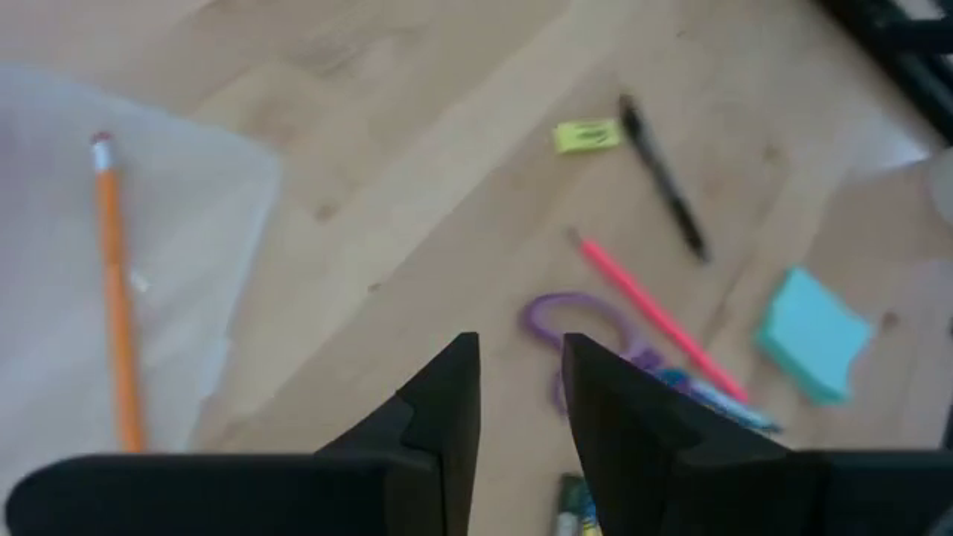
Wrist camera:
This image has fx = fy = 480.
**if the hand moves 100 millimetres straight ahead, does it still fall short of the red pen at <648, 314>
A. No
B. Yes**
B

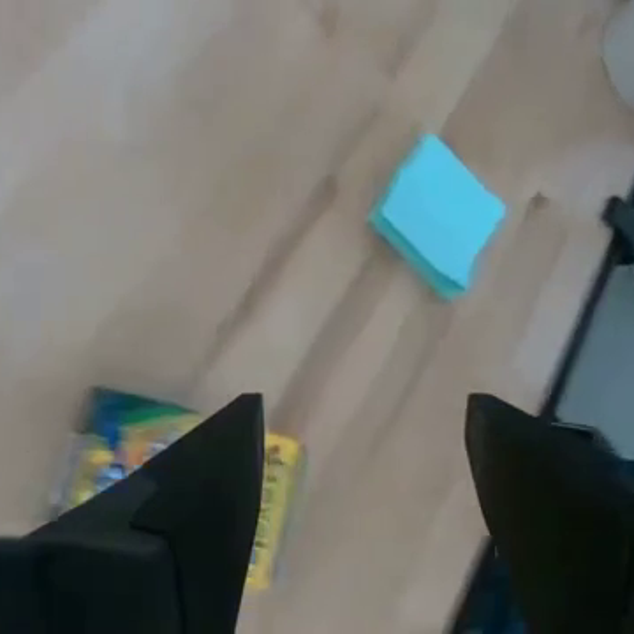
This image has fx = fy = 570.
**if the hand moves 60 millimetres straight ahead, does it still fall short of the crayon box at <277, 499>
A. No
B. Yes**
B

